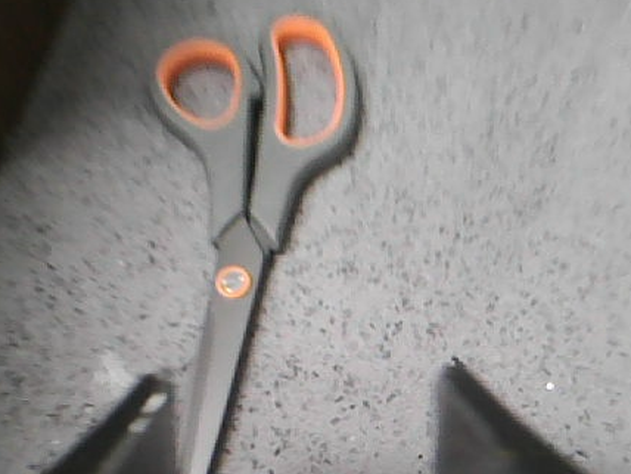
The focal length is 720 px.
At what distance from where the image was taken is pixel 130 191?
0.253 meters

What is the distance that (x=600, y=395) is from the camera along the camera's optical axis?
21.1cm

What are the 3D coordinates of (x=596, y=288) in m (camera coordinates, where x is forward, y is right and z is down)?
(0.229, 0.088, 0.016)

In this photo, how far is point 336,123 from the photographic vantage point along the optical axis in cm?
25.2

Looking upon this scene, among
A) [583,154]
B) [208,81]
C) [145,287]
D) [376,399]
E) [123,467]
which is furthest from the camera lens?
[208,81]

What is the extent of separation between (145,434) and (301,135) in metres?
0.181

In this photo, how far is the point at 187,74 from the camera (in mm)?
281

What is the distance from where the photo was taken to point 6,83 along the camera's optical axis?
0.259 m

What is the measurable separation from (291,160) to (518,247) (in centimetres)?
8.0

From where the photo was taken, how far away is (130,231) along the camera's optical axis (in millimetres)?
244

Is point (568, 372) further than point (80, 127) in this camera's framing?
No

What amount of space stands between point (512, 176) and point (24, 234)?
169mm

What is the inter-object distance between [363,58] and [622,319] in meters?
0.135

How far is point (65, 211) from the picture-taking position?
0.249 metres

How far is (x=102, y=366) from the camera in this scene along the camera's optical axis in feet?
0.719

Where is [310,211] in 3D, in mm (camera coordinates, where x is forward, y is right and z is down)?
(247, -2, -9)

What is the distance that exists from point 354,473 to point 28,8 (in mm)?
204

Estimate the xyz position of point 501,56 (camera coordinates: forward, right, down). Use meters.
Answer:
(0.281, 0.072, -0.070)

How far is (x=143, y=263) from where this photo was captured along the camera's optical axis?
0.238 meters

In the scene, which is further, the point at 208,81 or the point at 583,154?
the point at 208,81

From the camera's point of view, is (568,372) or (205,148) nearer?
(568,372)

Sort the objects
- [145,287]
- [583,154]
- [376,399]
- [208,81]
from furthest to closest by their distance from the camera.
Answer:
[208,81], [583,154], [145,287], [376,399]

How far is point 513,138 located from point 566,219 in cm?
3.7
